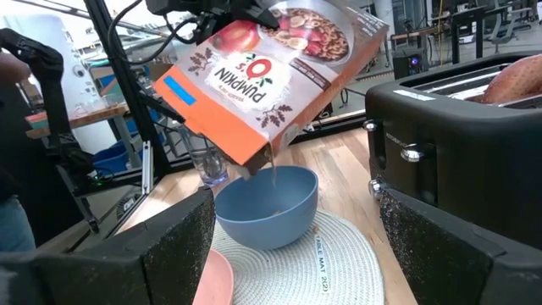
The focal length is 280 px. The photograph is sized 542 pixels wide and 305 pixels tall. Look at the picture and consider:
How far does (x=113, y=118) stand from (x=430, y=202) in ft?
8.963

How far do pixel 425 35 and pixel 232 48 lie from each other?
460.9 cm

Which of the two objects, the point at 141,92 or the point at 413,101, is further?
the point at 141,92

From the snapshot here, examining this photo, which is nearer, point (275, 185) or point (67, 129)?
point (275, 185)

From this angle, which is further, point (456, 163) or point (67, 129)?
point (67, 129)

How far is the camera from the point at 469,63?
15.12 inches

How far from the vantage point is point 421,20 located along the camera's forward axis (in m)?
4.049

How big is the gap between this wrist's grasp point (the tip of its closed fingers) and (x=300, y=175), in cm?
31.1

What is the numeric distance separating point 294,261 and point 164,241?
0.298m

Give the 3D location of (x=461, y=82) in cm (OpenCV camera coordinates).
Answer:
(23.2, -8.7, 33.4)

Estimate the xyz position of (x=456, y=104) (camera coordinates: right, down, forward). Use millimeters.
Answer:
(156, -42, 231)

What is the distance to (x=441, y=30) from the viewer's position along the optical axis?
3.941 metres

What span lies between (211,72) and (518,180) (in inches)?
14.51

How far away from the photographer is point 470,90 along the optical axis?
29.4 cm

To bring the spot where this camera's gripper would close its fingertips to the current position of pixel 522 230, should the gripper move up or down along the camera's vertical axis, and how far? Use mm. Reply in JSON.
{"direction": "down", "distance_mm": 36}

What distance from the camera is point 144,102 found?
0.727 metres

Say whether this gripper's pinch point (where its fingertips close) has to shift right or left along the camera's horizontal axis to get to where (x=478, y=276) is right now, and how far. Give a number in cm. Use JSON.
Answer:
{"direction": "right", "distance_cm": 3.7}

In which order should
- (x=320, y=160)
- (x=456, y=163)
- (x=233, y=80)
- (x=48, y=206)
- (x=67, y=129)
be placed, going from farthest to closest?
1. (x=48, y=206)
2. (x=67, y=129)
3. (x=320, y=160)
4. (x=233, y=80)
5. (x=456, y=163)

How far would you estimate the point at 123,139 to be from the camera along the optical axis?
2328mm

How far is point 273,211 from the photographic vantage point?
0.437 metres

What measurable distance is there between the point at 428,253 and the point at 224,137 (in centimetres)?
29.7

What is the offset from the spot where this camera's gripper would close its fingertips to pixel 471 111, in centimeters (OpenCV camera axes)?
(14.2, -5.1, 9.9)

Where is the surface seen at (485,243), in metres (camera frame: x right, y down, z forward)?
(0.050, 0.021, 0.064)

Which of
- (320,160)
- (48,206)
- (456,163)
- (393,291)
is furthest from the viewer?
(48,206)

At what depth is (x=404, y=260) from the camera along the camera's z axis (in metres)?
0.090

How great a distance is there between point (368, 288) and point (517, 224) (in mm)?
141

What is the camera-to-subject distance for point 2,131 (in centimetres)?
211.2
